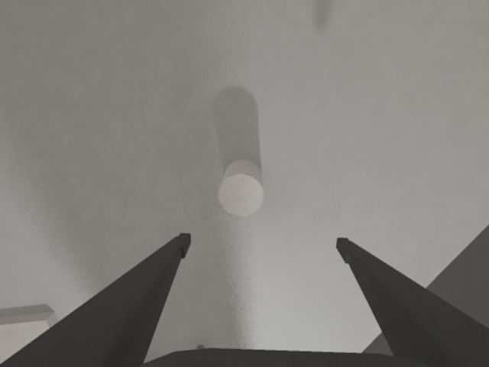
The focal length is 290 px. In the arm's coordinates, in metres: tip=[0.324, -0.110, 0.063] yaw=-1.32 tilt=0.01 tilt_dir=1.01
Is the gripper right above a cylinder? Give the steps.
Cylinder: pixel (241, 188)
Going straight down, the gripper lands at: (258, 188)
Gap right in the picture ≈ -0.015 m
Gap up in the picture ≈ 0.015 m
Picture right, in the arm's axes = (cos(yaw), sin(yaw)) = (cos(-1.32), sin(-1.32)) = (0.248, -0.969)
Picture up, in the arm's axes = (-sin(yaw), cos(yaw)) = (0.969, 0.248)
Move = gap right · picture right + gap up · picture up = -0.015 · (0.248, -0.969) + 0.015 · (0.969, 0.248) = (0.011, 0.018) m
Target = tip + move = (0.324, -0.110) + (0.011, 0.018) = (0.335, -0.092) m
Length of the move = √(0.011² + 0.018²) = 0.021 m
Lined up (within 0.02 m)? 0.021 ≥ 0.02, so no
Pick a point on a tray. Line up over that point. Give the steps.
Tray: pixel (22, 331)
Going straight down, the gripper lands at: (258, 188)
Gap right in the picture ≈ -0.257 m
Gap up in the picture ≈ -0.172 m
Picture right, in the arm's axes = (cos(yaw), sin(yaw)) = (cos(-1.32), sin(-1.32)) = (0.248, -0.969)
Picture up, in the arm's axes = (-sin(yaw), cos(yaw)) = (0.969, 0.248)
Move = gap right · picture right + gap up · picture up = -0.257 · (0.248, -0.969) + (-0.172) · (0.969, 0.248) = (-0.230, 0.206) m
Target = tip + move = (0.324, -0.110) + (-0.230, 0.206) = (0.094, 0.096) m
Length of the move = √((-0.230)² + 0.206²) = 0.309 m
Lined up to begin with (within 0.02 m)? 0.309 ≥ 0.02, so no
